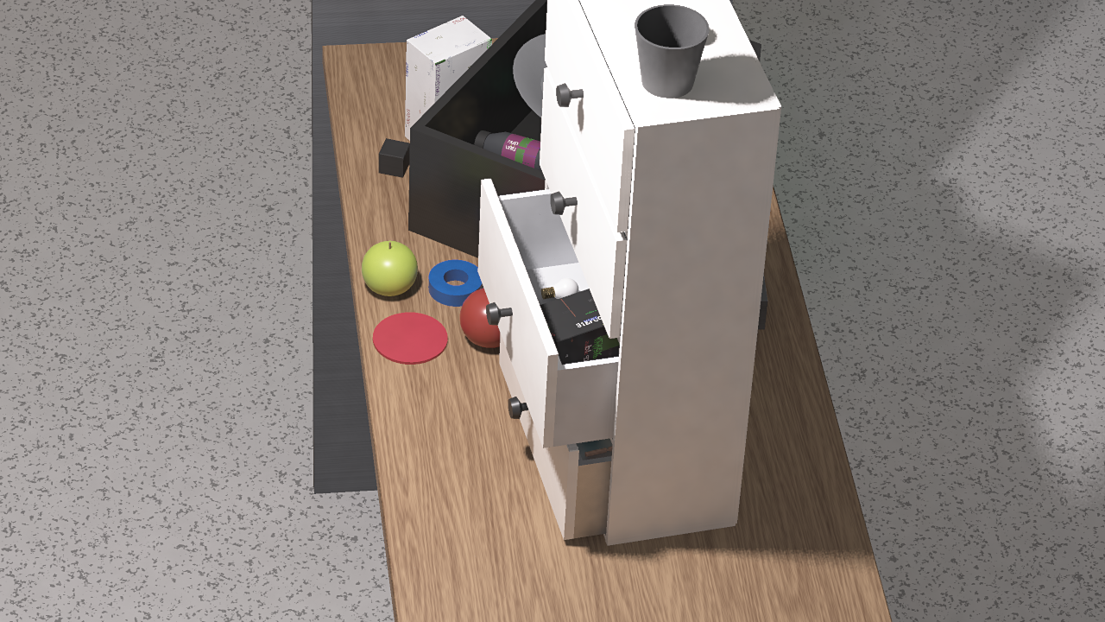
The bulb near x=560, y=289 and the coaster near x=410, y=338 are 0.28 metres apart.
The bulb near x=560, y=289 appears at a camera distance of 4.27 metres.
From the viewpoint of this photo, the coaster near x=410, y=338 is 4.47 metres away.
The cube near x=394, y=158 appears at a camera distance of 4.69 metres.
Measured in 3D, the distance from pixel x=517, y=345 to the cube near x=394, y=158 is 0.62 metres.
